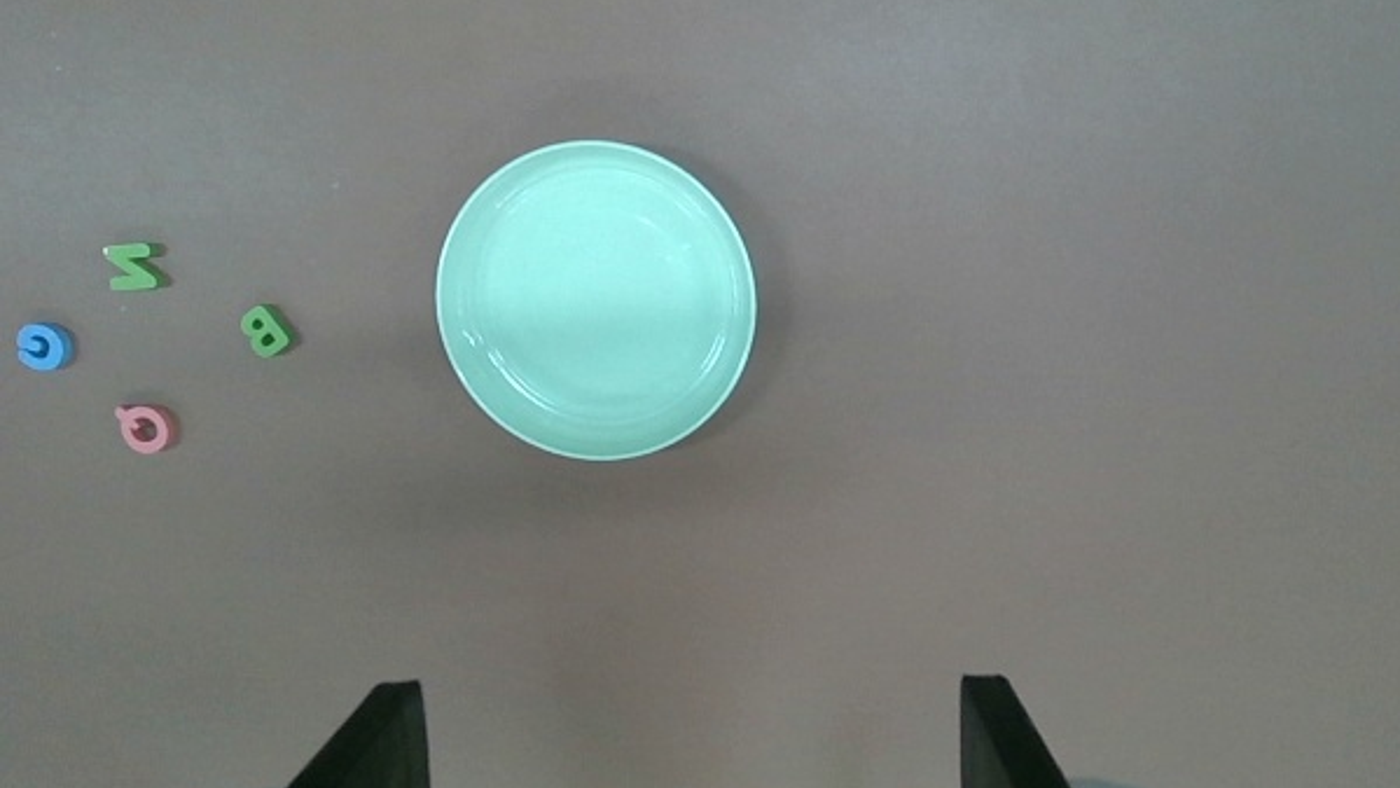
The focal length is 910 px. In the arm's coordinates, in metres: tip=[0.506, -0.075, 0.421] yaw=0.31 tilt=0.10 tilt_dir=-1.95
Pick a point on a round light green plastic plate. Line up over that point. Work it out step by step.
Round light green plastic plate: pixel (594, 277)
Spot straight below the gripper: (773, 328)
Error right in the image ≈ -0.112 m
Error up in the image ≈ 0.033 m
Image right, in the arm's axes = (cos(yaw), sin(yaw)) = (cos(0.31), sin(0.31)) = (0.952, 0.305)
Image up, in the arm's axes = (-sin(yaw), cos(yaw)) = (-0.305, 0.952)
Move = error right × image right + error up × image up = -0.112 × (0.952, 0.305) + 0.033 × (-0.305, 0.952) = (-0.117, -0.003) m
New position = tip + move = (0.506, -0.075) + (-0.117, -0.003) = (0.389, -0.078) m
Length of the move = √((-0.117)² + (-0.003)²) = 0.117 m
Lined up before the move (within 0.02 m)? 0.117 ≥ 0.02, so no
